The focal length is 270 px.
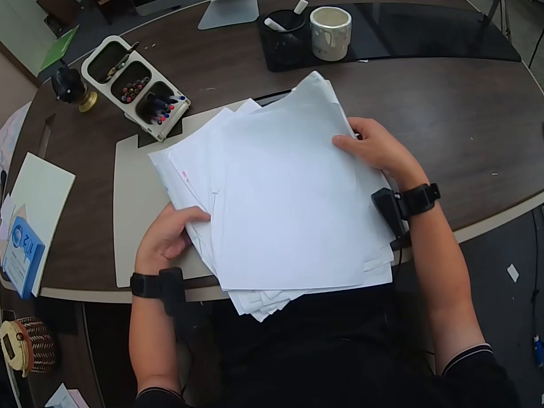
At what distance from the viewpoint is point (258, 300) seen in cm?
37.7

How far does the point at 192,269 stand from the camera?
433 mm

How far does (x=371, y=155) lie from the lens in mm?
354

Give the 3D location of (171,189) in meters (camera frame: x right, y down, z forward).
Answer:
(-0.152, -0.021, 0.392)

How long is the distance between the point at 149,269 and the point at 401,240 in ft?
1.232

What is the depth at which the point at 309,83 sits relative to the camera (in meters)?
0.389

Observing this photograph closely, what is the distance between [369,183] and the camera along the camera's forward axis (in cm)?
41.5

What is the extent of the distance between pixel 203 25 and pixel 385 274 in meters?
0.745

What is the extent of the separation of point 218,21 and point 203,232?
584 mm

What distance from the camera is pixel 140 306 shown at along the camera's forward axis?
1.151 ft

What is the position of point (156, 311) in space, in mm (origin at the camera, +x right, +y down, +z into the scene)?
(-172, 162, 358)

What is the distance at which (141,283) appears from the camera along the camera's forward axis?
35.3 centimetres

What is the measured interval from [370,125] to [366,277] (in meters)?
0.228

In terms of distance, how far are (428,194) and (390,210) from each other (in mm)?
62

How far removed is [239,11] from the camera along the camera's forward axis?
0.622 metres

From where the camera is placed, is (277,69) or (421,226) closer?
(421,226)

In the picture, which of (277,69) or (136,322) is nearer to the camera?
(136,322)

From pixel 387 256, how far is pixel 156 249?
346 millimetres

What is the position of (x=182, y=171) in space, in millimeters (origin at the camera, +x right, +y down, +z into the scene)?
(-149, -53, 433)

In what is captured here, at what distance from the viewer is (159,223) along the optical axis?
0.372 metres
